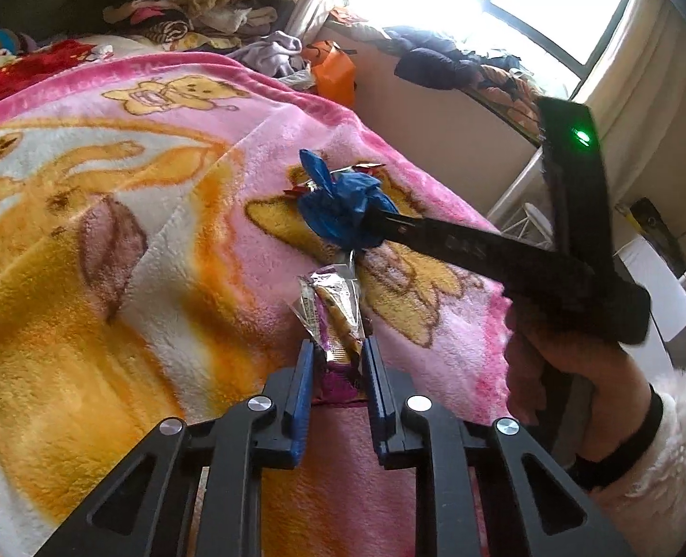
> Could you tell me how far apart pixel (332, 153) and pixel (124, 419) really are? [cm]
29.7 cm
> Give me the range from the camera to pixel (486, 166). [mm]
1305 mm
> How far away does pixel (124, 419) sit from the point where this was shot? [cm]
8.6 cm
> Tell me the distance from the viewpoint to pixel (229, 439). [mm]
61 mm
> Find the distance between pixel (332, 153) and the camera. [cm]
29.5 cm
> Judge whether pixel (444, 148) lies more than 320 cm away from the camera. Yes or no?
no
